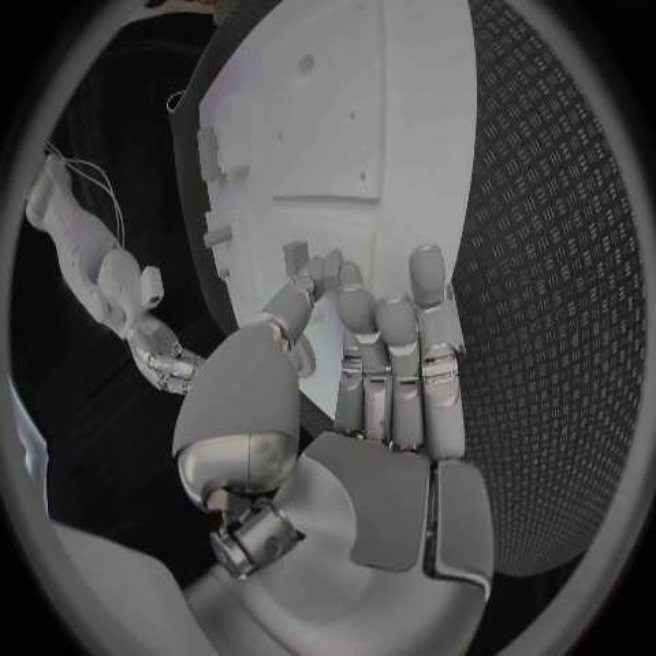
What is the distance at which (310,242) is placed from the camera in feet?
0.474

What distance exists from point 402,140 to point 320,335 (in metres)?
0.158

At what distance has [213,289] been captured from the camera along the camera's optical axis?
471mm

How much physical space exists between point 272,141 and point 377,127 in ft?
0.330

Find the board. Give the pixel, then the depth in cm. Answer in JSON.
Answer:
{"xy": [371, 123], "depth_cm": 8.1}

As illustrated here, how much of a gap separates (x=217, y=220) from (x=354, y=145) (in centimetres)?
25.8

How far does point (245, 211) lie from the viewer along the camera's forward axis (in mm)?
202

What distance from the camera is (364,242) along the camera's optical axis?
115mm

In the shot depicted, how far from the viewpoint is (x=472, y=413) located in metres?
0.118

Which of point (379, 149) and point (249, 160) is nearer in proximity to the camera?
point (379, 149)

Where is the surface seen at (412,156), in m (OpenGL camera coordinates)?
(0.047, 0.079, -0.083)

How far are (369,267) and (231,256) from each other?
22.7cm

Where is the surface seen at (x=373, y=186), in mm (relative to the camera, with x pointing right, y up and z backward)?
(26, 68, -96)

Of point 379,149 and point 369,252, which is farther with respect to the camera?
point 369,252

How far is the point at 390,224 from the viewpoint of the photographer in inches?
4.28

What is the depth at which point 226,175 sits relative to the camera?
0.202m

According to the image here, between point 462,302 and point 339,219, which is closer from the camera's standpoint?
point 462,302

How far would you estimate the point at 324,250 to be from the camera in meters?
0.139
